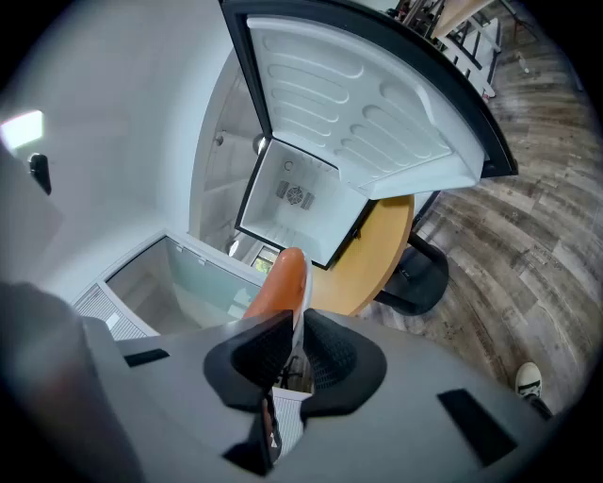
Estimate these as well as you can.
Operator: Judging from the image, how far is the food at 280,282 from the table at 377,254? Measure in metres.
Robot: 0.379 metres
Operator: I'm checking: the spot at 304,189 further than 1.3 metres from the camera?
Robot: Nope
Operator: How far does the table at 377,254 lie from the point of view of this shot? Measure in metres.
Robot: 0.403 metres
